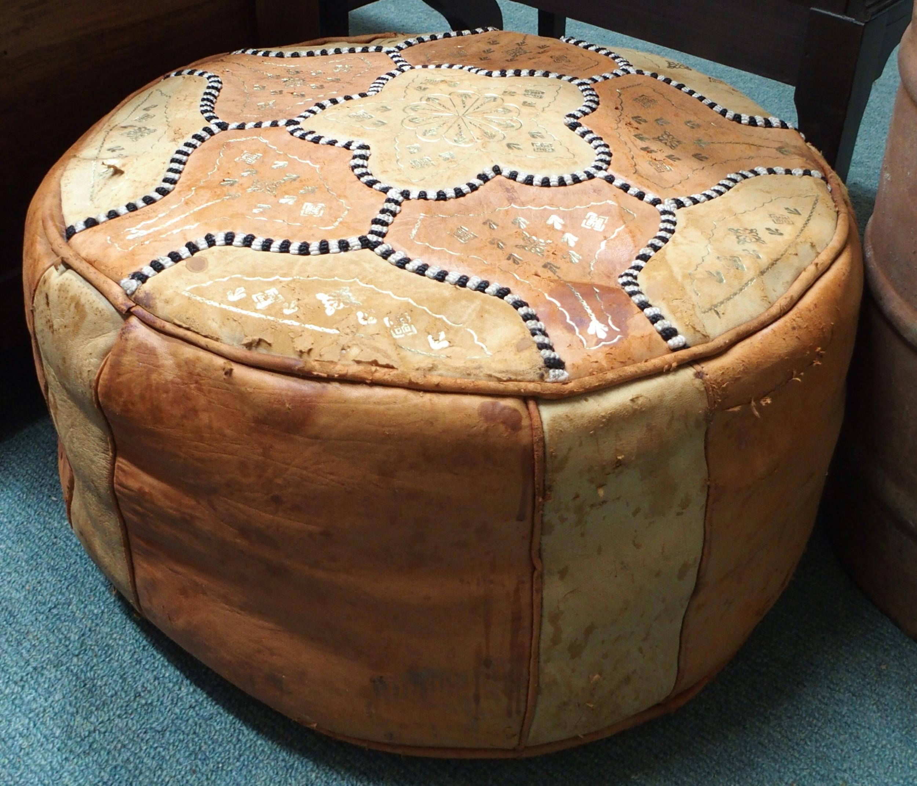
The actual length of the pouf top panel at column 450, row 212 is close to 50 cm.
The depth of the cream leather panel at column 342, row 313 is 85 cm.
